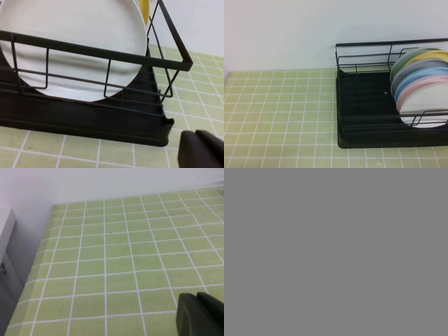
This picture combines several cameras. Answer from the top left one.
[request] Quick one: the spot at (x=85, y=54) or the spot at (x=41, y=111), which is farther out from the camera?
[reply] the spot at (x=41, y=111)
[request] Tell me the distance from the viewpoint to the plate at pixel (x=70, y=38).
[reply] about 31.2 cm
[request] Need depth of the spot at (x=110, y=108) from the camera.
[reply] about 33.5 cm
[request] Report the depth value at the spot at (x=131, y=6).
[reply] about 29.6 cm
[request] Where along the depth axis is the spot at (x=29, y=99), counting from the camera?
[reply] about 31.6 cm
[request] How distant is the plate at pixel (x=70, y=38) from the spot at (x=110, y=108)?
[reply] about 12.2 cm
